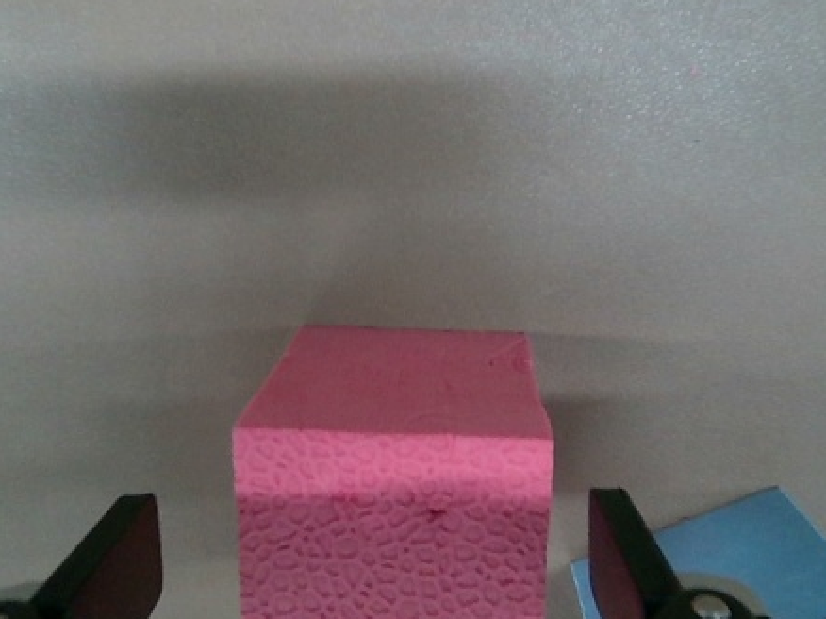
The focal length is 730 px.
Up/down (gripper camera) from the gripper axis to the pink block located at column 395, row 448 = up
